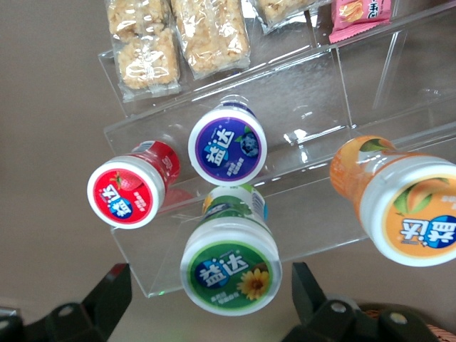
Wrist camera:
sideways and up-down end effector shift to the orange-lidded bottle at column 413, row 214 (m) ... 0.097 right, then 0.036 up
the blue-lidded bottle at column 228, row 151 offset from gripper (L/R) (m) ... 0.008 right
the blue-lidded bottle at column 228, row 151 offset from the gripper tips along pointing direction (m) ... 0.042
the red-lidded bottle at column 123, row 194 left-right offset relative to the gripper (m) ... 0.070 left
fingertip-to-green gum at column 229, row 267 distance (m) ... 0.014
Tool tip up/down in camera frame to the red-lidded bottle at column 123, row 194 ... up
